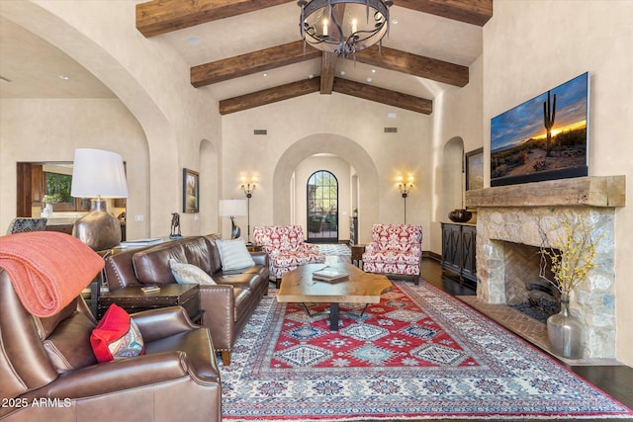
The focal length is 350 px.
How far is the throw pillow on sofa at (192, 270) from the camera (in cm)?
293.2
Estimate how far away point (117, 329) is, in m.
1.68
